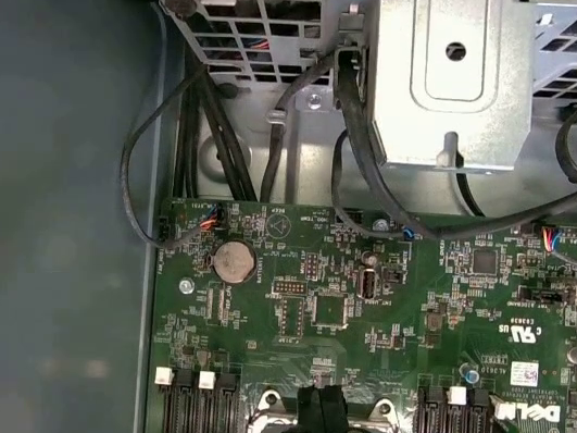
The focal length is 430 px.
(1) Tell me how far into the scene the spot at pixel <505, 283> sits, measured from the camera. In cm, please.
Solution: 20.8
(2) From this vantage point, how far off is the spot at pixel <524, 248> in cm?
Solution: 20.8
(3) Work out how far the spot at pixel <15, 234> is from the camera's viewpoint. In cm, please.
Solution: 11.8
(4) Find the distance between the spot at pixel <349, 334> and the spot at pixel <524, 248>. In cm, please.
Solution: 9.5
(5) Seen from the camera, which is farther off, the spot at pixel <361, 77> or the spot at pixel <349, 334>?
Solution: spot at pixel <349, 334>
